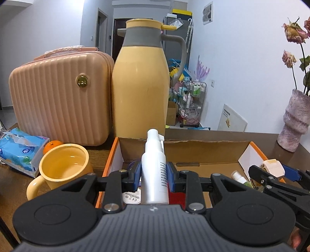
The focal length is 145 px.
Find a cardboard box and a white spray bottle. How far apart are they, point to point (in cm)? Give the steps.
Cardboard box: pixel (203, 151), depth ≈ 31.6 cm
White spray bottle: pixel (154, 171), depth ≈ 13.2 cm
Gap in the image plane ≈ 11.3 cm
Depth gap = 31.6 - 13.2 = 18.4 cm
Total distance = √(gap in the image plane² + depth gap²) = √(11.3² + 18.4²) = 21.6 cm
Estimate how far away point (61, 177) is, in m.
0.228
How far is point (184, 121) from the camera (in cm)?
207.6
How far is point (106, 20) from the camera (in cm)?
284.9
